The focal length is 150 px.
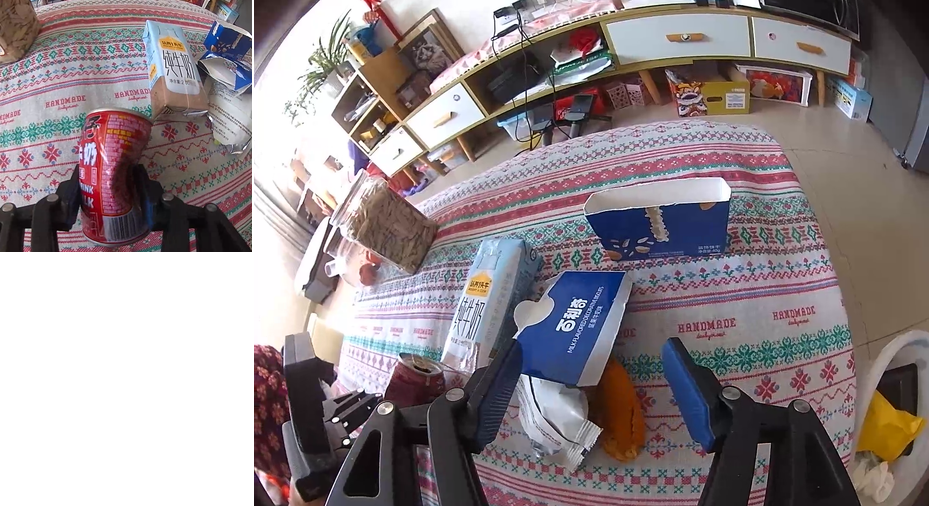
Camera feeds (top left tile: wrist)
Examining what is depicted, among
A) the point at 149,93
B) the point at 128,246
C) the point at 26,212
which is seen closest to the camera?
the point at 26,212

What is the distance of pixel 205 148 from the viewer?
14.6 cm

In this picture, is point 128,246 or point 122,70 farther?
point 122,70

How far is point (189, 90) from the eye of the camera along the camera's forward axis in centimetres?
12.3

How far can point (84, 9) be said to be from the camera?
192 mm

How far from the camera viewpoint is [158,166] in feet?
0.444

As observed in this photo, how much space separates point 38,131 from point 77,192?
0.250ft

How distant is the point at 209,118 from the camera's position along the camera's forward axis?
0.154 meters

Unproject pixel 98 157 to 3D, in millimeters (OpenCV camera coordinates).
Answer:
(-15, 17, 84)

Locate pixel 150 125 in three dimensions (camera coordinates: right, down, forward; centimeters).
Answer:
(1.6, 0.0, 9.9)

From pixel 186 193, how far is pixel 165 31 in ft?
0.561

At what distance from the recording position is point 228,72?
14.2 centimetres

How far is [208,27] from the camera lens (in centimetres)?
22.8

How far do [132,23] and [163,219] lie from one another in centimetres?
24.0

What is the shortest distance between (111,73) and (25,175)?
0.136 metres

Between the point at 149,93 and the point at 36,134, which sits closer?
the point at 36,134

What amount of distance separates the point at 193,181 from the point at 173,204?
0.077 meters

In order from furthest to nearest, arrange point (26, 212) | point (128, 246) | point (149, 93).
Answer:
1. point (149, 93)
2. point (128, 246)
3. point (26, 212)

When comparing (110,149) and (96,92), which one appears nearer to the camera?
(110,149)

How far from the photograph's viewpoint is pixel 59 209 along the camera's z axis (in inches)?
2.58

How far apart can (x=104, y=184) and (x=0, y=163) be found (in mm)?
116

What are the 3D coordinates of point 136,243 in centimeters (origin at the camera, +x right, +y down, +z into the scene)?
(1.3, 10.6, 10.8)

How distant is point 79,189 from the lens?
0.085 metres
